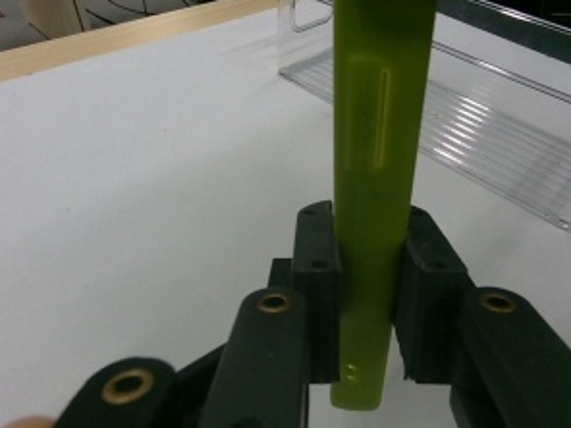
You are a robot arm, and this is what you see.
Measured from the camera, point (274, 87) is 34 centimetres away.
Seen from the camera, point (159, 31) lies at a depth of 44 centimetres.
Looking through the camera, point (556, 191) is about 26 centimetres away.
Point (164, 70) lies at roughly 35 centimetres from the camera.
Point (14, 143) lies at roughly 27 centimetres from the camera.
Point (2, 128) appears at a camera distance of 28 centimetres.
